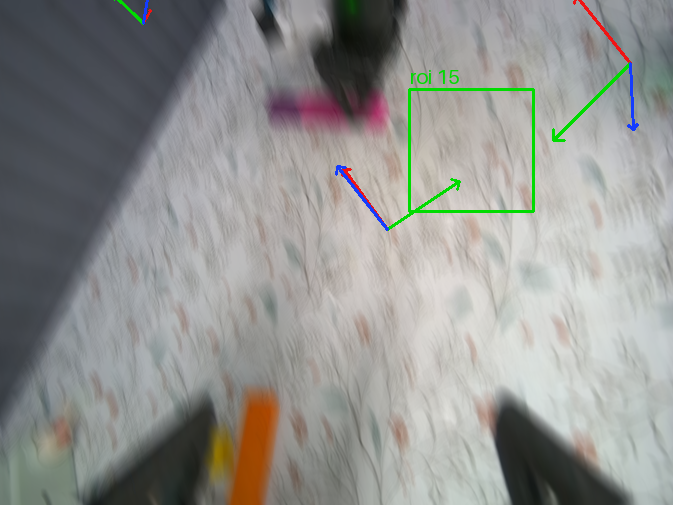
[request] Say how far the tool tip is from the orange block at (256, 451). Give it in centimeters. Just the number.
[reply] 22.3
